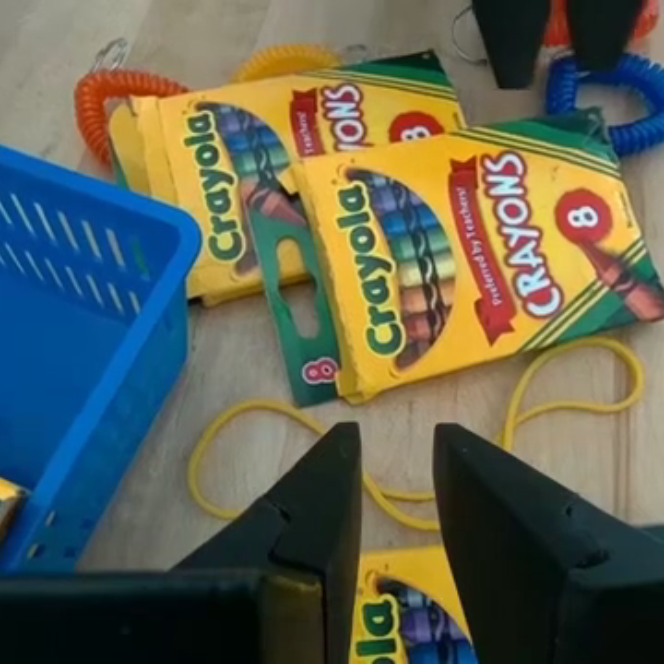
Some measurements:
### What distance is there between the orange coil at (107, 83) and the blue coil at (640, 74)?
0.189 m or so.

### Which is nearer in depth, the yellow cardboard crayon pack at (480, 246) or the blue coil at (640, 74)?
The yellow cardboard crayon pack is nearer the lens.

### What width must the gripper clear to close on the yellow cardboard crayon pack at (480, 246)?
About 0.093 m.

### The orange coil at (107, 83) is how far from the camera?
0.205 m, roughly.

